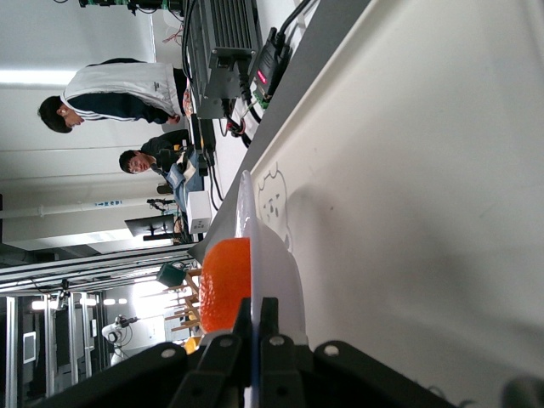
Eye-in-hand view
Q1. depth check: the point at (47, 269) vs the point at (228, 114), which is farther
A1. The point at (47, 269).

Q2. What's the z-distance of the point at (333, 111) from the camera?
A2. 220 millimetres.

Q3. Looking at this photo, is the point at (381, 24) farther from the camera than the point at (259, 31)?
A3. No.

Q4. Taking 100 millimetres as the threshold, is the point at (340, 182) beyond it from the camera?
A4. Yes.

